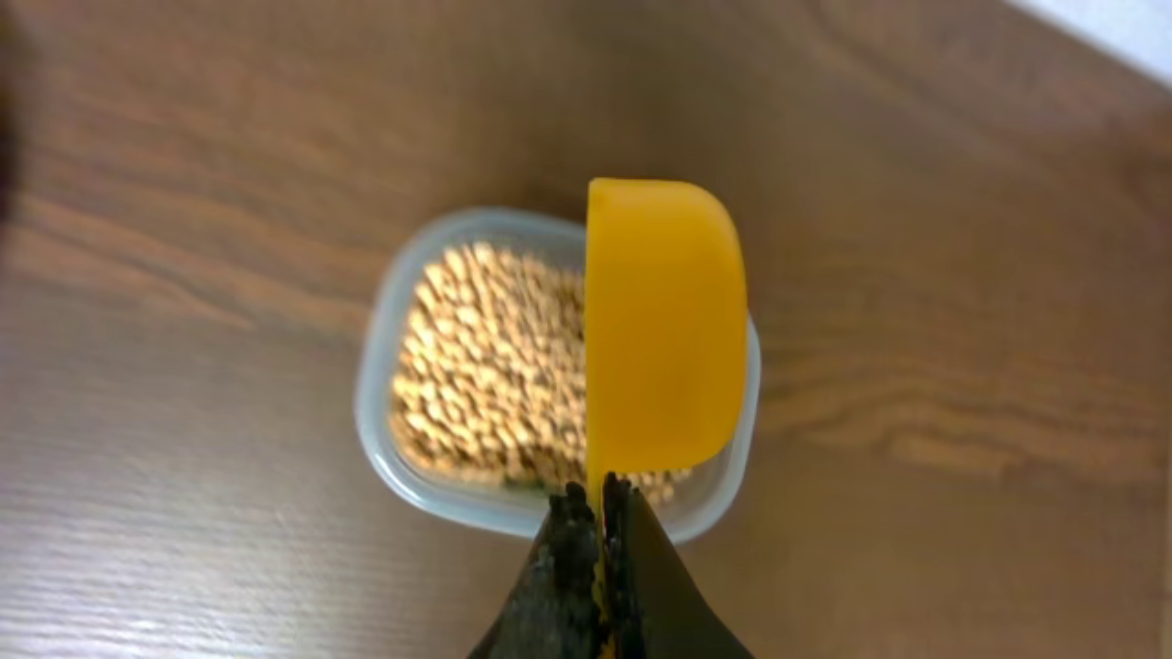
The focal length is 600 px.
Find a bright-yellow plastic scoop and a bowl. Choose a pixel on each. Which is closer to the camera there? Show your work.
Bright-yellow plastic scoop: at (665, 266), depth ≈ 10.7 cm
Bowl: at (495, 509), depth ≈ 22.2 cm
Comparison: 10.7 < 22.2
Closer: bright-yellow plastic scoop
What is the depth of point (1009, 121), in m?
0.434
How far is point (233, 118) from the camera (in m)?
0.267
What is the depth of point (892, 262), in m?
0.387
